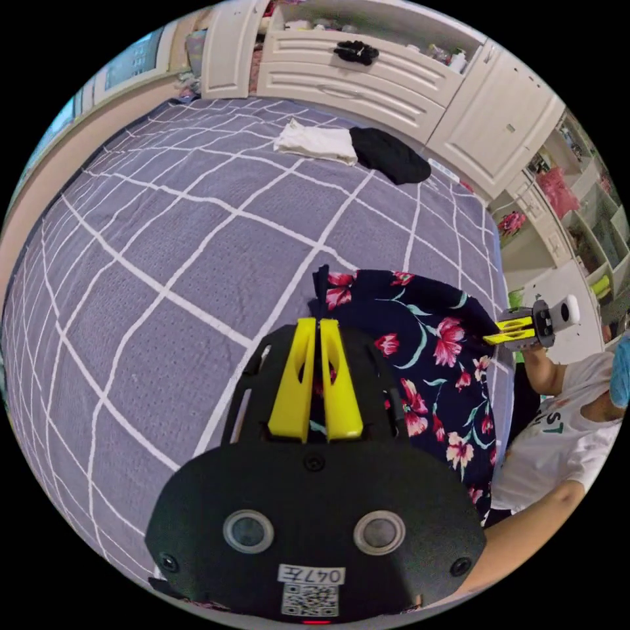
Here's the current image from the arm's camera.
| the spot at x=320, y=189 z-depth | 340mm. |
| the spot at x=233, y=278 depth value | 240mm. |
| depth order the spot at x=300, y=167 vs the spot at x=209, y=356 - farther | The spot at x=300, y=167. |
| the spot at x=361, y=179 distance from lens | 392mm. |
| the spot at x=384, y=166 camera distance | 432mm. |
